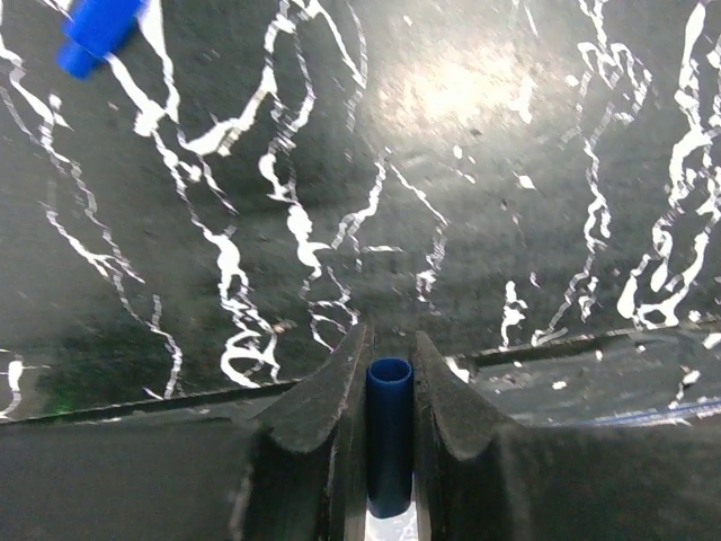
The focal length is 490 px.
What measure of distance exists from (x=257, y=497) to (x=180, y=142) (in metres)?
0.165

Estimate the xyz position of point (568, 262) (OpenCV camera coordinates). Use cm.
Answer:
(10.1, -0.4, 22.8)

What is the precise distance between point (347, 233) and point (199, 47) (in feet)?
0.286

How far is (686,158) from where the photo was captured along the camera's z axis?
0.664 ft

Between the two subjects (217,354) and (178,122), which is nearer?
(178,122)

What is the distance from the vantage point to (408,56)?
0.565ft

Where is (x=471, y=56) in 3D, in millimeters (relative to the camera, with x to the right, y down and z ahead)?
(40, -77, 174)

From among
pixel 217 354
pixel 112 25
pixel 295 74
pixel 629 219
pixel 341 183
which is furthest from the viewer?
pixel 217 354

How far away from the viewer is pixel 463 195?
0.669 feet

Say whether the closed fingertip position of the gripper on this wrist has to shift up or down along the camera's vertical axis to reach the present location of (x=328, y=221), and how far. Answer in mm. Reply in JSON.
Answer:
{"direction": "up", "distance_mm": 41}

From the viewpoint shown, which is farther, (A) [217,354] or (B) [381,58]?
(A) [217,354]

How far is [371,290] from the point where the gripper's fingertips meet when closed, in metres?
0.079

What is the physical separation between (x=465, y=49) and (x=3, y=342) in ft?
0.756

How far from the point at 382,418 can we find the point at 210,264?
12.8 centimetres

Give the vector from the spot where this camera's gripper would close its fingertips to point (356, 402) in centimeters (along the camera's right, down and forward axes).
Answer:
(-1.0, 0.5, -5.7)

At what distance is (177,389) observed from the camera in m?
0.251

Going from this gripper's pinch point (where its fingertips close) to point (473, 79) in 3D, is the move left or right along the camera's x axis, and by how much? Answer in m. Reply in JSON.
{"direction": "right", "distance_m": 0.032}

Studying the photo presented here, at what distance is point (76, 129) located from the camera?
0.177 m

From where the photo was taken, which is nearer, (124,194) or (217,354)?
(124,194)

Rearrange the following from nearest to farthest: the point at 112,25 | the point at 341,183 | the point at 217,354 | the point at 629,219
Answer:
the point at 112,25 → the point at 341,183 → the point at 629,219 → the point at 217,354

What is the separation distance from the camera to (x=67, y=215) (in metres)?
0.195

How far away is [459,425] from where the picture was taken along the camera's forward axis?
0.075 meters

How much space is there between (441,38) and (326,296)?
0.118 metres

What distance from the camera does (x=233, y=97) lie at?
6.91 inches

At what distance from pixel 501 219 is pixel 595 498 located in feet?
0.633

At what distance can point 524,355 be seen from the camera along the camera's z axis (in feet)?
0.872

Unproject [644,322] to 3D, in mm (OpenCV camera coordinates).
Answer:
(157, 29, 257)
